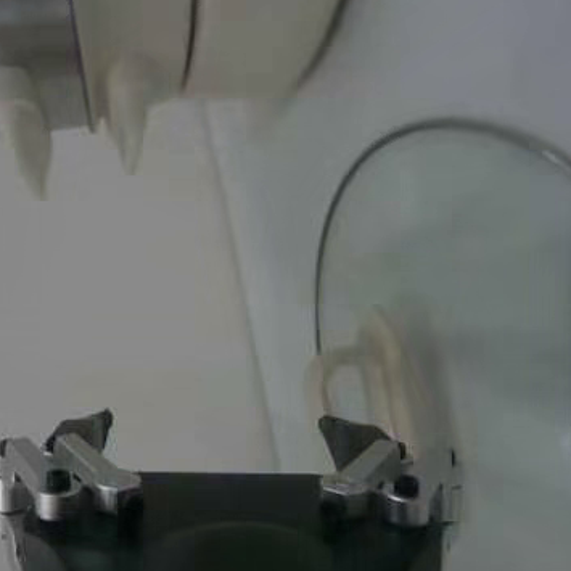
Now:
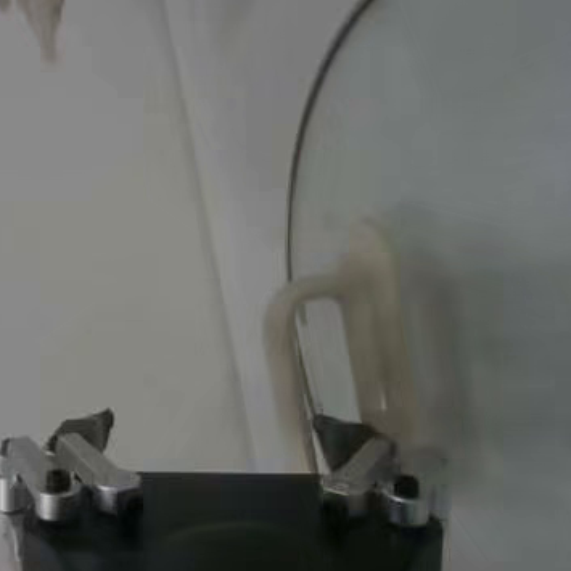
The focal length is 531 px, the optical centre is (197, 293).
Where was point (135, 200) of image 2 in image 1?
[179, 259]
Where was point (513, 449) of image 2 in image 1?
[495, 470]
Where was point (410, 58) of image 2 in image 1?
[408, 183]
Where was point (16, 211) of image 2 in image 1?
[77, 271]
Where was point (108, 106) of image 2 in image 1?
[155, 179]
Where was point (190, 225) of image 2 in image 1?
[227, 280]
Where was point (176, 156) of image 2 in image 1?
[213, 221]
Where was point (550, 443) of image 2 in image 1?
[518, 465]
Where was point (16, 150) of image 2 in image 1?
[77, 219]
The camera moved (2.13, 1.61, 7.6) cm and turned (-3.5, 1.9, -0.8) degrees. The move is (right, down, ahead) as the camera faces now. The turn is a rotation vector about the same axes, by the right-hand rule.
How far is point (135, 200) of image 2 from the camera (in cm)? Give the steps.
Same point in image 1: (179, 259)
Lens distortion: small
Without the rotation = (179, 259) rotated by (3.5, -1.9, 0.8) degrees = (162, 226)
Shift in x = 162 − 135 = 27 px
Pixels from centre = 162 − 197 = -35 px
Depth = (focal length × move right − pixels from centre × move ahead) ÷ shift = (531 × 2.13 − (-35) × 7.6) ÷ 27 = (1131.03 − (-266)) ÷ 27 = 1397.03 ÷ 27 = 51.7 cm
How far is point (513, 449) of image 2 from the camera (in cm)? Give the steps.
Same point in image 1: (495, 470)
Lens distortion: small
Without the rotation = (495, 470) rotated by (3.5, -1.9, 0.8) degrees = (465, 436)
Shift in x = 465 − 513 = -48 px
Pixels from centre = 465 − 197 = 268 px
Depth = (focal length × move right − pixels from centre × move ahead) ÷ shift = (531 × 2.13 − 268 × 7.6) ÷ (-48) = (1131.03 − 2036.8) ÷ (-48) = -905.77 ÷ (-48) = 18.9 cm
